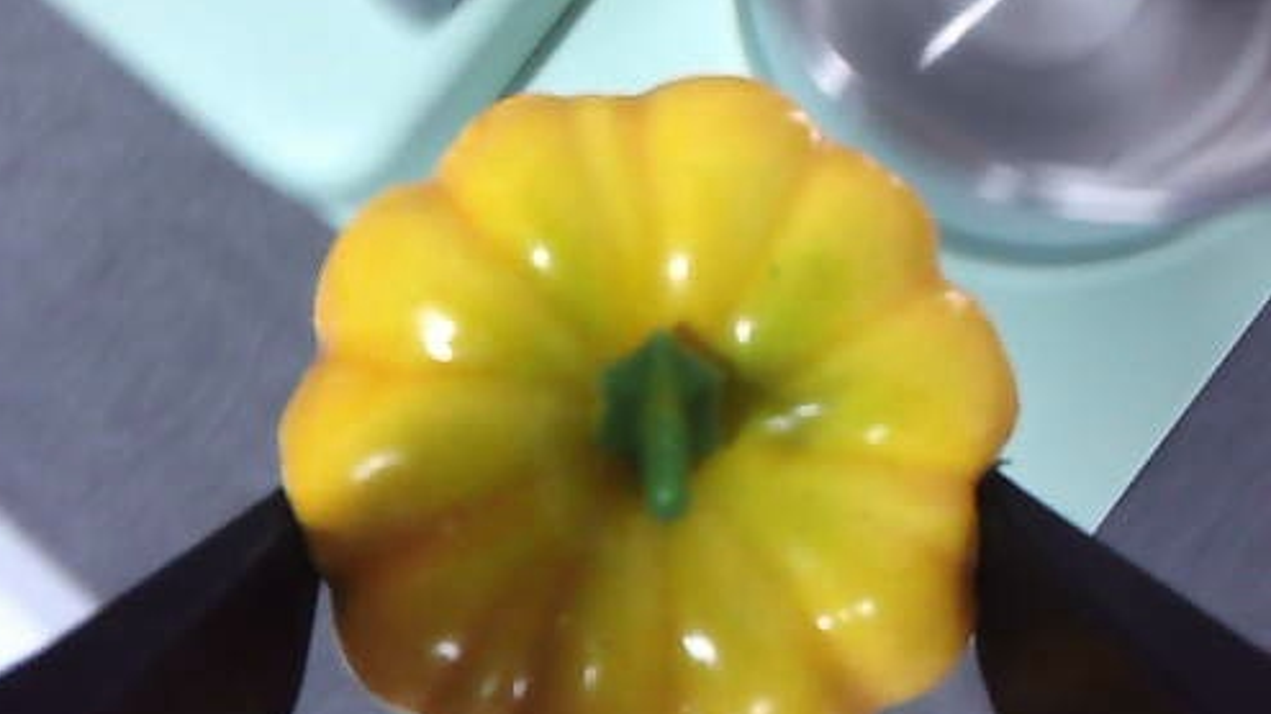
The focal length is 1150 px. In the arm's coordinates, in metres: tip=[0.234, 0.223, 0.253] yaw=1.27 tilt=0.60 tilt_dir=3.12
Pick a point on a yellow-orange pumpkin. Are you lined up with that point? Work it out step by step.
Yellow-orange pumpkin: at (648, 432)
Where the gripper would land if lowered straight down: (645, 513)
Offset right in the picture ≈ 0.004 m
Offset up in the picture ≈ 0.008 m
Picture right, in the arm's axes = (cos(yaw), sin(yaw)) = (cos(1.27), sin(1.27)) = (0.296, 0.955)
Picture up, in the arm's axes = (-sin(yaw), cos(yaw)) = (-0.955, 0.296)
Move = offset right * picture right + offset up * picture up = 0.004 * (0.296, 0.955) + 0.008 * (-0.955, 0.296) = (-0.006, 0.006) m
Target = tip + move = (0.234, 0.223) + (-0.006, 0.006) = (0.228, 0.229) m
Length of the move = sqrt((-0.006)^2 + 0.006^2) = 0.008 m
Lined up (within 0.02 m)? 0.008 < 0.02, so yes
